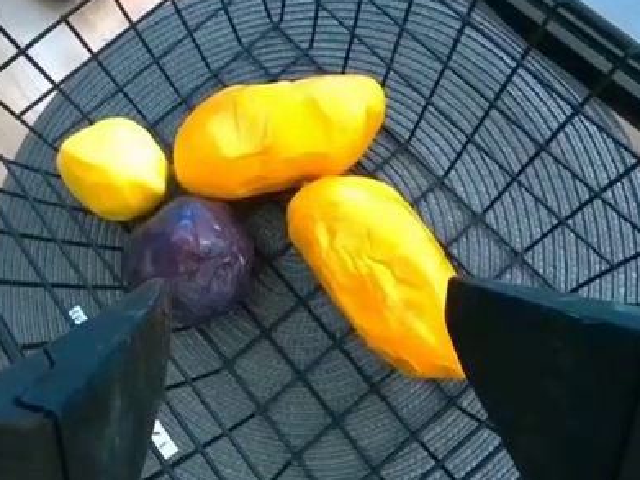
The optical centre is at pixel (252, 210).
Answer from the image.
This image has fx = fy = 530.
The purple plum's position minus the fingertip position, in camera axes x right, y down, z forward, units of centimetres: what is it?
-4.2, 0.3, 14.0
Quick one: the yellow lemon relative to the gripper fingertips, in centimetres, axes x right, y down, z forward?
-8.9, -4.2, 17.1
